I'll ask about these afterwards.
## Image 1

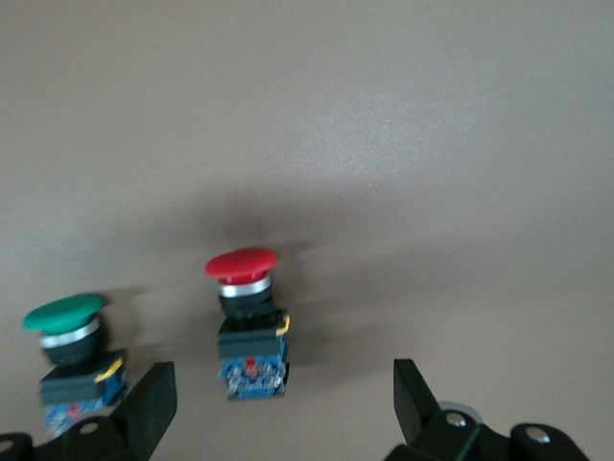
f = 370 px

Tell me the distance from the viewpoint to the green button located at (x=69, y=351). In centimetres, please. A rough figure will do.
21 centimetres
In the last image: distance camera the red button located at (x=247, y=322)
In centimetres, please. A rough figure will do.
21 centimetres
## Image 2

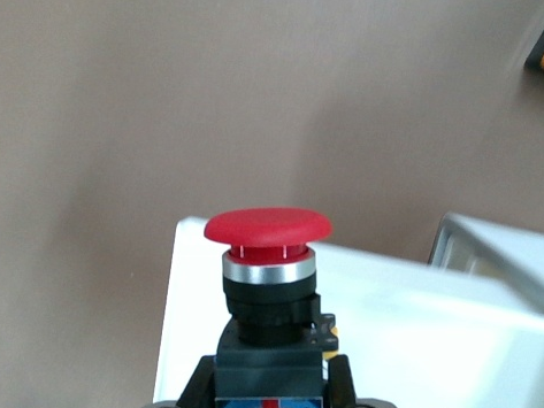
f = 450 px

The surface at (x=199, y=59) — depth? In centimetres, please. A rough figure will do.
38 centimetres
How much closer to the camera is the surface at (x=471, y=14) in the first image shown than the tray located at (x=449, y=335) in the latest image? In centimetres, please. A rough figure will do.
4 centimetres
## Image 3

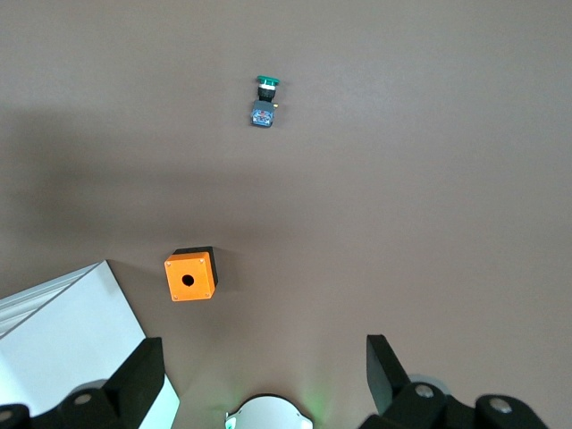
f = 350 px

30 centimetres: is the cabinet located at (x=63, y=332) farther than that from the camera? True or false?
true
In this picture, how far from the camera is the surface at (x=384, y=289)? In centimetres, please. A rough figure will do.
67 centimetres
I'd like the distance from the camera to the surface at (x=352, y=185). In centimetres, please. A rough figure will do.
62 centimetres
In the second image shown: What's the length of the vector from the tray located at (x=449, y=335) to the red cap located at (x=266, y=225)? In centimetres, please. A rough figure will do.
16 centimetres
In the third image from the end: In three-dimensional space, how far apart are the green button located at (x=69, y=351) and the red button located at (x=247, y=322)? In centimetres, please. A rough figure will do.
10 centimetres
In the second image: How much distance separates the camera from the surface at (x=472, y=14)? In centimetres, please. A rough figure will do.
35 centimetres
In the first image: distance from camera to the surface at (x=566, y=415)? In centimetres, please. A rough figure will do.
23 centimetres
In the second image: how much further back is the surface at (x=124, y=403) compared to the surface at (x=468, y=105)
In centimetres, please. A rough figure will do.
11 centimetres
